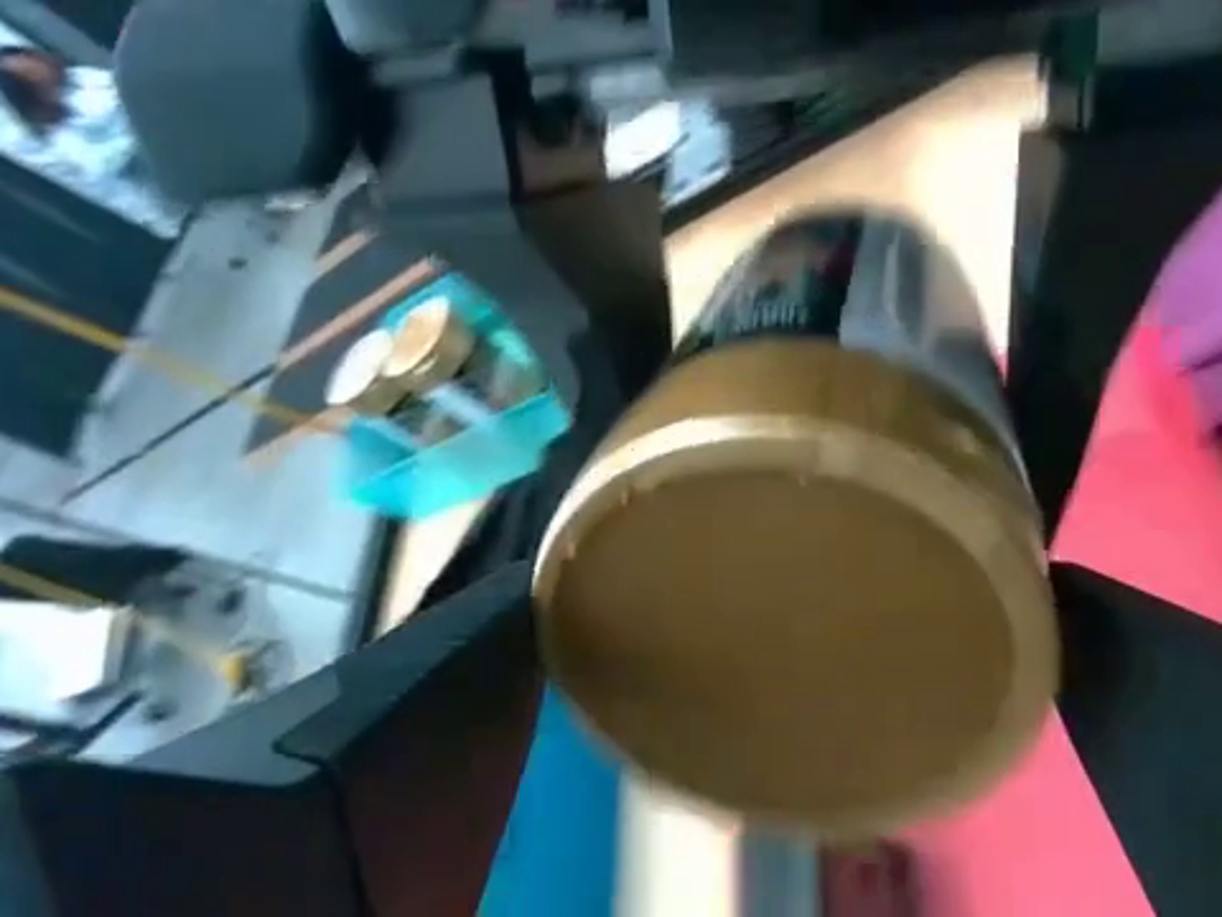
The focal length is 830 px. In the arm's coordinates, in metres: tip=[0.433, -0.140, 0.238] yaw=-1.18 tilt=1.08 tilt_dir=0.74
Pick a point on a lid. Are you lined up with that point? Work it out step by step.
Lid: pixel (787, 599)
Where the gripper would land if it went straight down: (794, 609)
Gap right in the image ~ 0.011 m
Gap up in the image ~ -0.011 m
Image right, in the arm's axes = (cos(yaw), sin(yaw)) = (cos(-1.18), sin(-1.18)) = (0.381, -0.925)
Image up, in the arm's axes = (-sin(yaw), cos(yaw)) = (0.925, 0.381)
Move = gap right * image right + gap up * image up = 0.011 * (0.381, -0.925) + (-0.011) * (0.925, 0.381) = (-0.006, -0.014) m
New position = tip + move = (0.433, -0.140) + (-0.006, -0.014) = (0.427, -0.154) m
Distance to move = sqrt((-0.006)**2 + (-0.014)**2) = 0.015 m
Lined up (within 0.02 m)? 0.015 < 0.02, so yes
